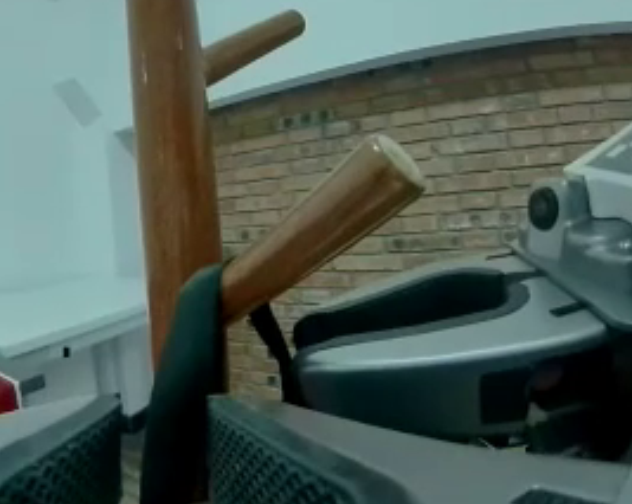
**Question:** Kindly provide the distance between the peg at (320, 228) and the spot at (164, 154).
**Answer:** 7.0 cm

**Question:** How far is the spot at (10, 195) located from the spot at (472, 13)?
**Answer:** 166.3 cm

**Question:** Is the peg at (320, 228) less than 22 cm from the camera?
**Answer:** yes

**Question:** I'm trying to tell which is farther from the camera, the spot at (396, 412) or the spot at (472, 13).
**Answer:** the spot at (472, 13)

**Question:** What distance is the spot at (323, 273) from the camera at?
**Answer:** 133.3 cm

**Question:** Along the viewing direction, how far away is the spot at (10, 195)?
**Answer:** 94.2 cm

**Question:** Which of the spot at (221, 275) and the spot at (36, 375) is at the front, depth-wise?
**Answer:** the spot at (221, 275)

